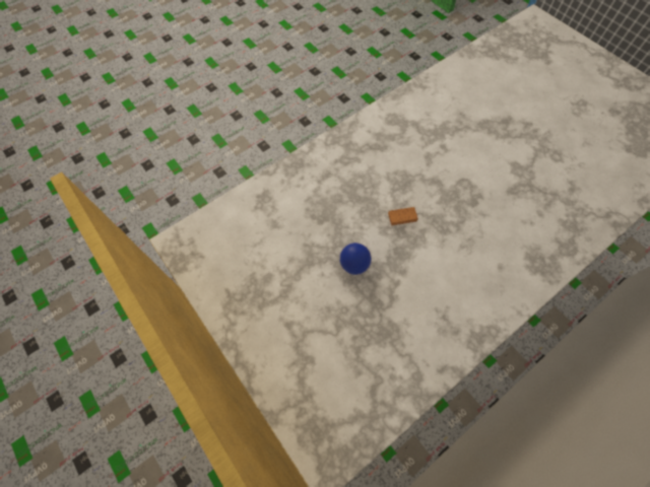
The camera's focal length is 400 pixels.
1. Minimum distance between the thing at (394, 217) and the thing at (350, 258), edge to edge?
about 0.09 m
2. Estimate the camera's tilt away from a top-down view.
about 26 deg
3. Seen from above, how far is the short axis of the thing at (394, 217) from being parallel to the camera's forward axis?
about 10 deg
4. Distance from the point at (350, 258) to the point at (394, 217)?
about 0.16 m
